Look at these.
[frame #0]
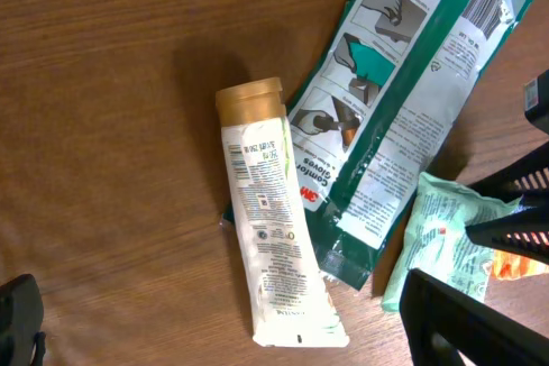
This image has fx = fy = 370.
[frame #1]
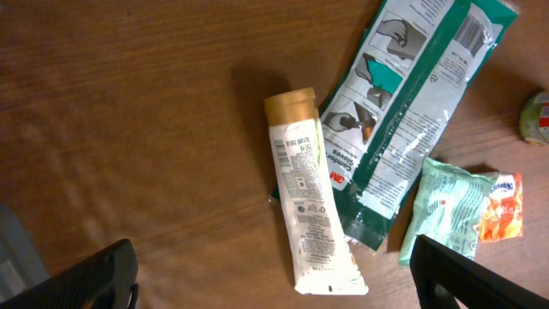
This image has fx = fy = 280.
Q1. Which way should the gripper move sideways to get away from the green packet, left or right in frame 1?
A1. Left.

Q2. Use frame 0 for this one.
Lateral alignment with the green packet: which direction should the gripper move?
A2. Right.

